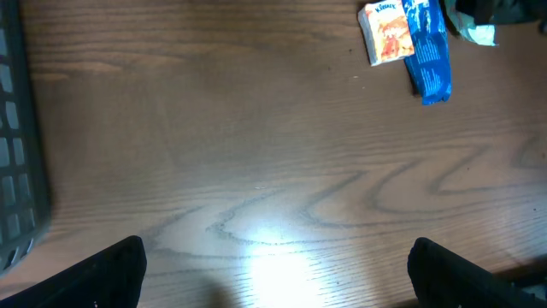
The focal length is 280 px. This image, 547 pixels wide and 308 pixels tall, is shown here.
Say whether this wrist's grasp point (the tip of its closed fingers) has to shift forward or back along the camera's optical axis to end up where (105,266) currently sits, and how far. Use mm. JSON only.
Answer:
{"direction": "back", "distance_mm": 21}

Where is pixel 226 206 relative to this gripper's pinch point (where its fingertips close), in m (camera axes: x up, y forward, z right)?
(-0.033, 0.260, -0.062)

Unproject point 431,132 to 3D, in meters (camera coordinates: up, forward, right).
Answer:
(0.033, 0.397, 0.225)

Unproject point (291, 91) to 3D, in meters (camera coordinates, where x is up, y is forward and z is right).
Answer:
(0.082, 0.363, 0.022)

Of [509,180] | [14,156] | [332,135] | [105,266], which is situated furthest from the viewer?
[509,180]

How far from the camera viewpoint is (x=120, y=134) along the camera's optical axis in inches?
13.10

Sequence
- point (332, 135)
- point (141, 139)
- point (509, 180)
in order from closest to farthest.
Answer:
point (141, 139), point (332, 135), point (509, 180)

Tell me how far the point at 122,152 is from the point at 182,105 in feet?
0.300

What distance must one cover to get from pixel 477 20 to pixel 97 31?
0.439 meters

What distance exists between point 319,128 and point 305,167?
0.054 m

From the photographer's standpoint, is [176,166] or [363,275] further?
[363,275]

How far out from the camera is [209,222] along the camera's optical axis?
0.353 metres

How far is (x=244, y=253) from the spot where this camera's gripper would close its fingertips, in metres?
0.285

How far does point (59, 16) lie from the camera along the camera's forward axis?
1.042 ft

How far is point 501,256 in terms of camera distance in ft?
1.386

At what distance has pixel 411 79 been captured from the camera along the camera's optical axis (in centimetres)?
38.9

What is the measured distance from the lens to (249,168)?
35.8 cm

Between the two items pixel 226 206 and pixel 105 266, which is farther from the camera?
pixel 226 206

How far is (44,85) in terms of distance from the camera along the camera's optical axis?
317 millimetres

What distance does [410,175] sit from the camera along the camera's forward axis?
0.395 m

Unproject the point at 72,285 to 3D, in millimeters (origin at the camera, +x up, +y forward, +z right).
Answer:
(-30, 63, -47)

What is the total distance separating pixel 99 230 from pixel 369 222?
349 millimetres

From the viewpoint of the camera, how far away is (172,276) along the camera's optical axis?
34.8cm

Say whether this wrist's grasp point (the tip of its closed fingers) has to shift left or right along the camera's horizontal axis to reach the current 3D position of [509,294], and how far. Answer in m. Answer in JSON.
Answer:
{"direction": "right", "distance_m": 0.051}

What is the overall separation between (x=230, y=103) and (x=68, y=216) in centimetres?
23.4

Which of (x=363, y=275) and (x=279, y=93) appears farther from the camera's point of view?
(x=363, y=275)

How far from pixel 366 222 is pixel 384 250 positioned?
5.1cm
